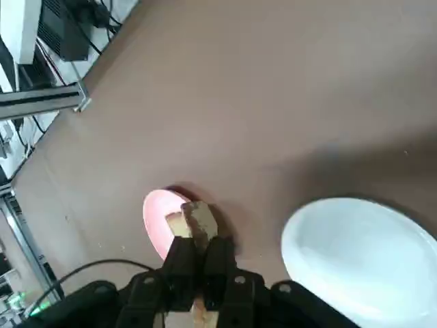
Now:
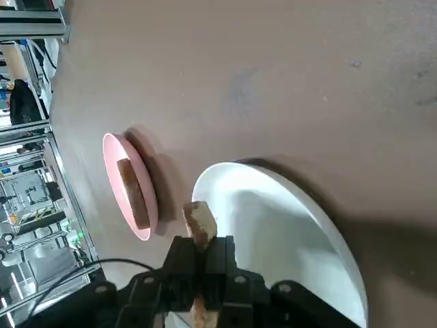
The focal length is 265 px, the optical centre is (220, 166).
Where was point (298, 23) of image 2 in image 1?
[385, 111]
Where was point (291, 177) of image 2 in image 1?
[380, 202]
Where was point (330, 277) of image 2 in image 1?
[424, 263]
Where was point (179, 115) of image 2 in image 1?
[256, 168]
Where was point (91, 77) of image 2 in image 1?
[118, 141]
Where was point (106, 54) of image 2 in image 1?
[151, 121]
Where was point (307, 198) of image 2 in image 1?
[404, 213]
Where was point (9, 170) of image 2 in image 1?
out of view
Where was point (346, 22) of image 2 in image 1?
[422, 112]
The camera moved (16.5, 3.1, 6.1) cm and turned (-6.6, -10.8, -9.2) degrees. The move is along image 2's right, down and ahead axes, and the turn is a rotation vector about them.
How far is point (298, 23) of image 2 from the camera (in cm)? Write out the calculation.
In image 1: (385, 111)
Lens distortion: small
Without the rotation = (385, 111) rotated by (6.6, 10.8, 9.2) degrees = (482, 104)
Shift in x = 482 − 298 = 184 px
Pixels from centre = 482 − 220 = 262 px
Depth = (focal length × move right − pixels from centre × move ahead) ÷ shift = (265 × 16.5 − 262 × 6.1) ÷ 184 = (4372.5 − 1598.2) ÷ 184 = 2774.3 ÷ 184 = 15.1 cm
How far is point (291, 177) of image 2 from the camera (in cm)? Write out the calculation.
In image 1: (380, 202)
Lens distortion: small
Without the rotation = (380, 202) rotated by (6.6, 10.8, 9.2) degrees = (447, 207)
Shift in x = 447 − 291 = 156 px
Pixels from centre = 447 − 220 = 227 px
Depth = (focal length × move right − pixels from centre × move ahead) ÷ shift = (265 × 16.5 − 227 × 6.1) ÷ 156 = (4372.5 − 1384.7) ÷ 156 = 2987.8 ÷ 156 = 19.2 cm
